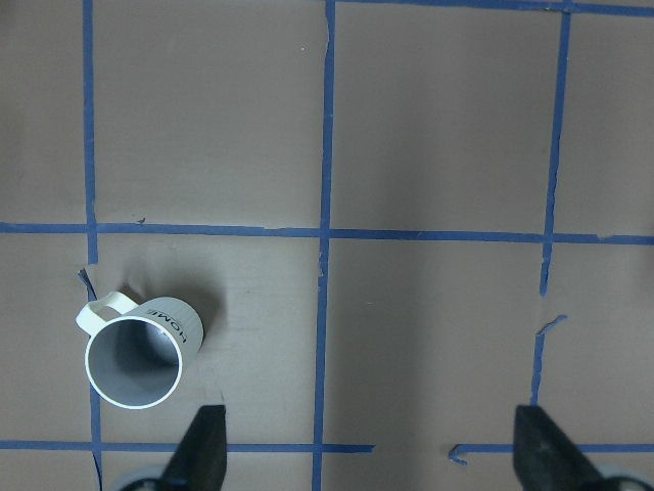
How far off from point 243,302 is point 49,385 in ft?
0.749

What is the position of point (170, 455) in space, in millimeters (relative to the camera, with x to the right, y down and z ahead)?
(-177, 230, 524)

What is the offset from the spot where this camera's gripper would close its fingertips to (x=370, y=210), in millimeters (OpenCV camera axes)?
(31, -97, 342)

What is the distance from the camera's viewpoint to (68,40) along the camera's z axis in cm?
47.1

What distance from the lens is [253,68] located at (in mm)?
481

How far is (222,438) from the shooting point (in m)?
0.141

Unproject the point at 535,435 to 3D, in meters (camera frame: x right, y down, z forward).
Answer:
(0.057, 0.051, 0.130)

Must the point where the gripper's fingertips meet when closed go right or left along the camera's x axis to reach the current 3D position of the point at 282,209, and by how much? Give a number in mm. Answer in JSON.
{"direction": "left", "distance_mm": 62}

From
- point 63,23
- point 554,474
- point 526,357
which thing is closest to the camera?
point 554,474

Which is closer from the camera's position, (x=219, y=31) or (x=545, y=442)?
(x=545, y=442)

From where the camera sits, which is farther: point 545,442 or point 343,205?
point 343,205

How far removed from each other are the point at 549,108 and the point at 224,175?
0.348 meters

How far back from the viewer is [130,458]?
52.2 cm

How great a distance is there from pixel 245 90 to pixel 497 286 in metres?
0.338

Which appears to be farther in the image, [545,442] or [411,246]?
[411,246]

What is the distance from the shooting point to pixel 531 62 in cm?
49.2

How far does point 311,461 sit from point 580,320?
1.109 feet

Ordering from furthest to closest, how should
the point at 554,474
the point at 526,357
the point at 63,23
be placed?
the point at 526,357 → the point at 63,23 → the point at 554,474

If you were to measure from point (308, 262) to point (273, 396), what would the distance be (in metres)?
0.153

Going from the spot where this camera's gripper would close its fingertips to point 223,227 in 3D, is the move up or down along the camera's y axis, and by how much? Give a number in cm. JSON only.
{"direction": "up", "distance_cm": 7.8}

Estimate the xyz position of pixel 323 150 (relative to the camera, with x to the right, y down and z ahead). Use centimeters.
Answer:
(-0.7, -10.0, 49.3)

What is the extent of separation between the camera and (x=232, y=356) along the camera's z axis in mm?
514

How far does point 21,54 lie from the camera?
0.470 m

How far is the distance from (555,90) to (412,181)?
0.581 feet

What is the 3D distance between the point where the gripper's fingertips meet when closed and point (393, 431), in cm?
40.1

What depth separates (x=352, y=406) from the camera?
0.524 meters

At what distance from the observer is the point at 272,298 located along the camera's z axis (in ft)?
1.667
